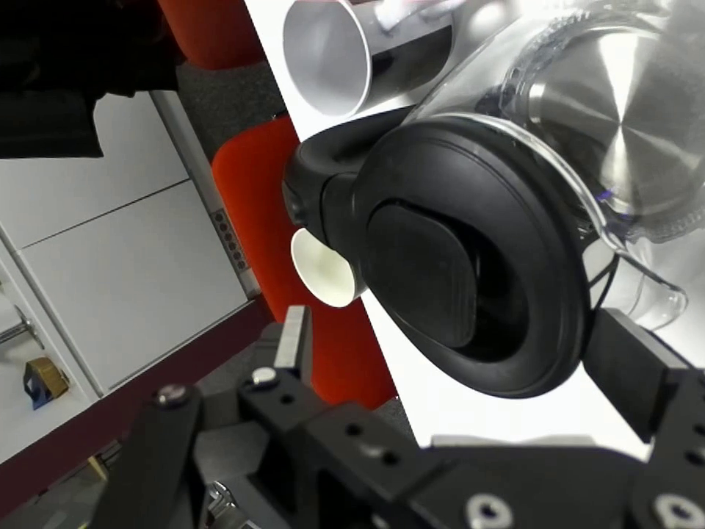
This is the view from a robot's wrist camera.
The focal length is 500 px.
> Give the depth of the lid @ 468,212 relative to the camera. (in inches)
Approximately 6.8 inches.
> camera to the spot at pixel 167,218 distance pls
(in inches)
Roughly 80.3 inches.
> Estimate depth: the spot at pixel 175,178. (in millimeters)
2067 millimeters from the camera.
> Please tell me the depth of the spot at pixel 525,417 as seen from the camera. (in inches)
That's 20.8 inches.
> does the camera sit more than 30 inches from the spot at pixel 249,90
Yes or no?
Yes
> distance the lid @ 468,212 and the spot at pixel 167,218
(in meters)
Somewhere around 2.035 meters.
